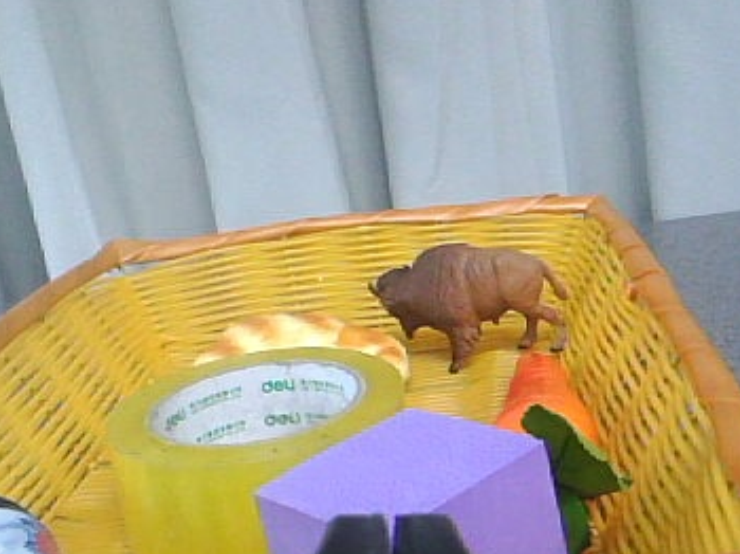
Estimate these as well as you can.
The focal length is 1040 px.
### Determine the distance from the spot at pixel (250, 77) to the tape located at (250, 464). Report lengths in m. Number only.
0.451

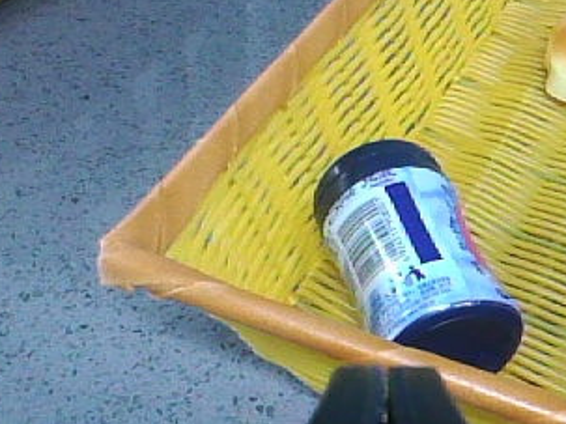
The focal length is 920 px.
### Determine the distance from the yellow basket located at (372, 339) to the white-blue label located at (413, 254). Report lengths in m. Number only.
0.052

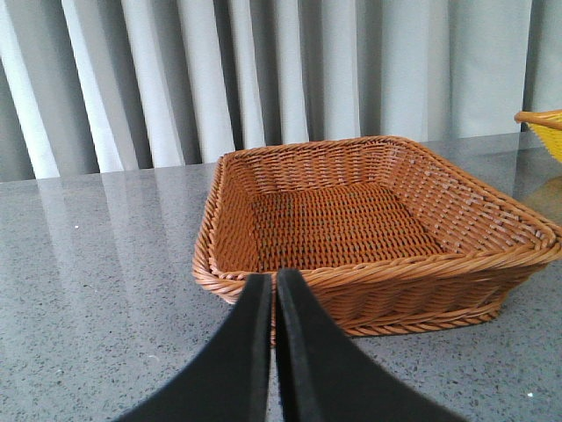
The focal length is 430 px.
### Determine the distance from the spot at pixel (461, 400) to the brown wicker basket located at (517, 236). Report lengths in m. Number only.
0.127

